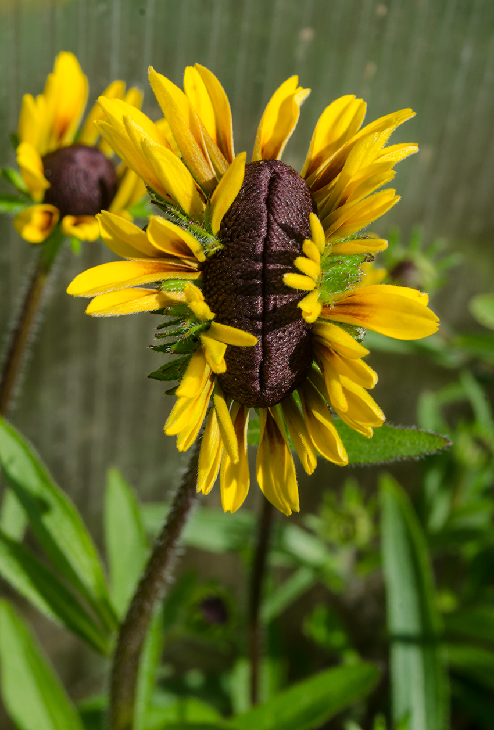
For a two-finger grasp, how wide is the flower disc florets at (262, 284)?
0.017 meters
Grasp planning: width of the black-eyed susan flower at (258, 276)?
0.055 meters
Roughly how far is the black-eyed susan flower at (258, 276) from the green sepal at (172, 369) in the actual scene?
0.022 meters
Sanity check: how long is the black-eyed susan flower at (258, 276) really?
0.077 meters
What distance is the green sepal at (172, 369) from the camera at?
0.154 meters
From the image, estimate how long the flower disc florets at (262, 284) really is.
0.042 meters
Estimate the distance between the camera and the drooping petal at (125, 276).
0.147 meters
